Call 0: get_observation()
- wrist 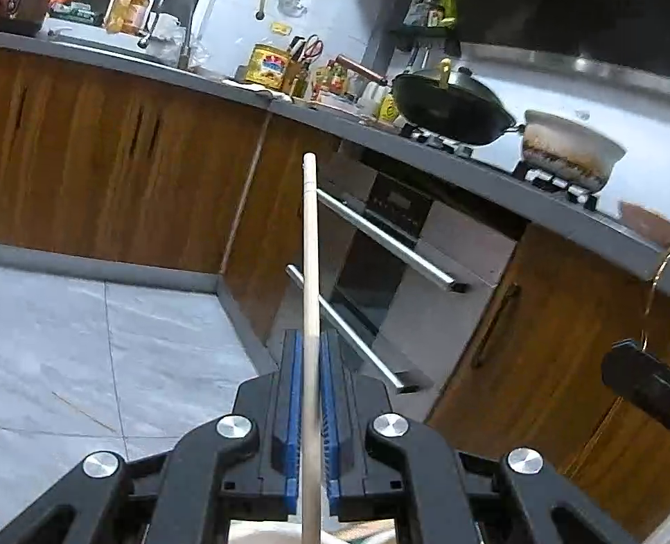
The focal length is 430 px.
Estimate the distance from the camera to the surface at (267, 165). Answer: It's about 1367 millimetres away.
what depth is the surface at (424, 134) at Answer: That's 1114 millimetres.
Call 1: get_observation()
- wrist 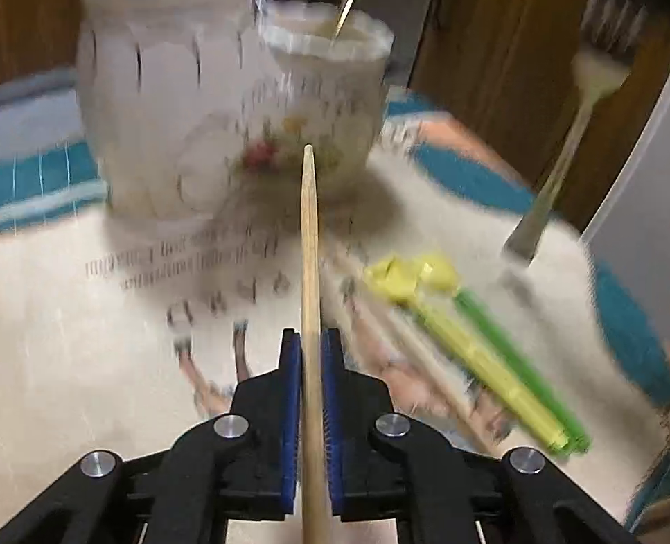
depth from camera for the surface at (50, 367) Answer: I'd say 147 millimetres.
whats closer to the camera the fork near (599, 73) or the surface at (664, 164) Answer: The fork near (599, 73) is closest.
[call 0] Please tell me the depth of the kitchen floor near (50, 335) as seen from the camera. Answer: It's roughly 1016 millimetres from the lens.
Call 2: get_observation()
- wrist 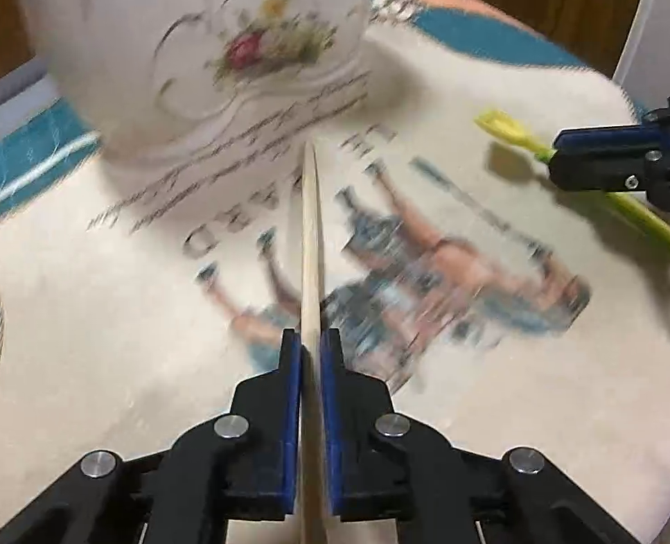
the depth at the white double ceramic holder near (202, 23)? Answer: I'd estimate 138 millimetres.
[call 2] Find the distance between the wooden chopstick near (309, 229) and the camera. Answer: About 164 millimetres.
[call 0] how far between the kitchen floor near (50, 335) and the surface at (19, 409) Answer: Somewhere around 319 millimetres.
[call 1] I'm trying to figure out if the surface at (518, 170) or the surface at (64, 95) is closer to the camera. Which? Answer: The surface at (518, 170) is closest.
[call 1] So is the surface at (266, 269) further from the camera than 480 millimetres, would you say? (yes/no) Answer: No
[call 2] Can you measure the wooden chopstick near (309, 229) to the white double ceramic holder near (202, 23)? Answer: About 92 millimetres, straight-line.
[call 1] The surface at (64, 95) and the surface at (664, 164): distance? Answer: Approximately 1649 millimetres.
